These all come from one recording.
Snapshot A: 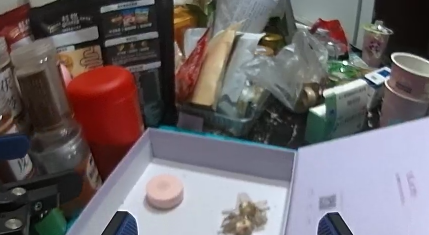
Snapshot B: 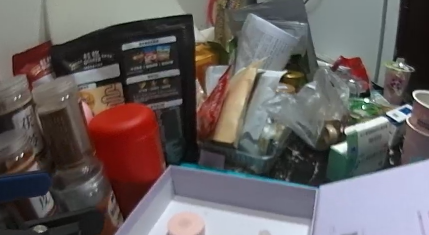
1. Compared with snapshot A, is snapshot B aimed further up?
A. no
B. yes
B. yes
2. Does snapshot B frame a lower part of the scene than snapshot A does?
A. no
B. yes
A. no
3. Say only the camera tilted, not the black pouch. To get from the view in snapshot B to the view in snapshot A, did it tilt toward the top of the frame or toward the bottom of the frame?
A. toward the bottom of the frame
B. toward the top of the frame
A. toward the bottom of the frame
